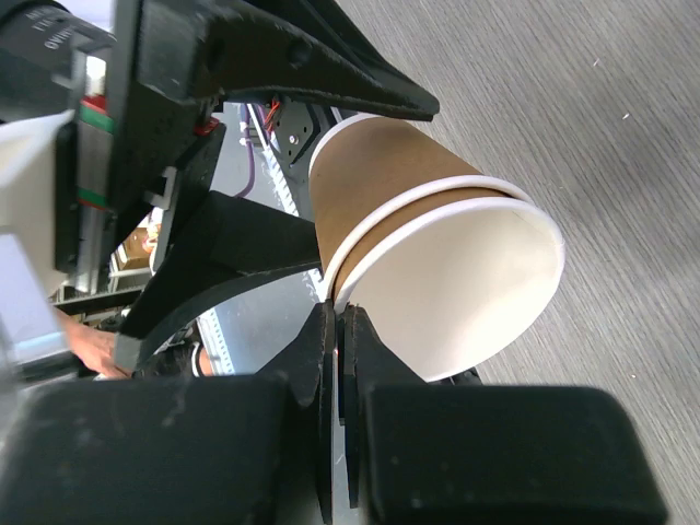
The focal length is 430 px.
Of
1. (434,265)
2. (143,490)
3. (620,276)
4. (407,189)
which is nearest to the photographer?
(143,490)

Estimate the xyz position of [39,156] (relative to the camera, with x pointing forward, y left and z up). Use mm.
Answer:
(100, 74, 25)

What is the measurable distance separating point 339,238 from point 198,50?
0.244 feet

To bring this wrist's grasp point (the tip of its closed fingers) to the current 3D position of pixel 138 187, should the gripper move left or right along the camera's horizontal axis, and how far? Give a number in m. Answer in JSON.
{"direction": "left", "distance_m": 0.060}

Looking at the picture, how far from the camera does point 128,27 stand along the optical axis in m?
0.085

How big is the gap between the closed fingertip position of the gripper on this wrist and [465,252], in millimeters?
62

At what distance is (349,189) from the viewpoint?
15.9 cm

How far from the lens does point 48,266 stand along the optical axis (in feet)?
0.404

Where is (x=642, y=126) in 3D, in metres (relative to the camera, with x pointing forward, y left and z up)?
(0.220, -0.151, 0.071)

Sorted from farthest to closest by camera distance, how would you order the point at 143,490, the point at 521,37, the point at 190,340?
1. the point at 190,340
2. the point at 521,37
3. the point at 143,490

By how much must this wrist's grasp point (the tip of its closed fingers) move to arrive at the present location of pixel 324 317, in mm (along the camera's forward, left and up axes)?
(-24, 5, 2)

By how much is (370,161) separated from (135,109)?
87 mm

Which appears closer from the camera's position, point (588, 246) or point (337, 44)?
point (337, 44)

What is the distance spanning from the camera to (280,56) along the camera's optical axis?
0.116 meters

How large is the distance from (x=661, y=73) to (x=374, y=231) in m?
0.185

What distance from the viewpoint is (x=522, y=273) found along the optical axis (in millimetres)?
166

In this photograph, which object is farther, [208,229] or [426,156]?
[208,229]

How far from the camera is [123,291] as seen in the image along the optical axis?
3683mm

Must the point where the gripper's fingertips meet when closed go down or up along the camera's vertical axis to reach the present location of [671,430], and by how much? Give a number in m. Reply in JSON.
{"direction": "down", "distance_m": 0.074}

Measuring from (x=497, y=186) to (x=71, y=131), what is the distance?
120 mm

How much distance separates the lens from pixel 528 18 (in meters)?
0.256

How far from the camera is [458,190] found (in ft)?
0.442

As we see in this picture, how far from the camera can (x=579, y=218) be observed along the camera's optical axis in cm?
25.3

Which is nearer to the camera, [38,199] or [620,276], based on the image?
[38,199]

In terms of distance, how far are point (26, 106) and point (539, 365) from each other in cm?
29.9

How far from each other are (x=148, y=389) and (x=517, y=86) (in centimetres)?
29.1

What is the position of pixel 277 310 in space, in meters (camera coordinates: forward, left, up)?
(0.576, 0.100, -0.064)
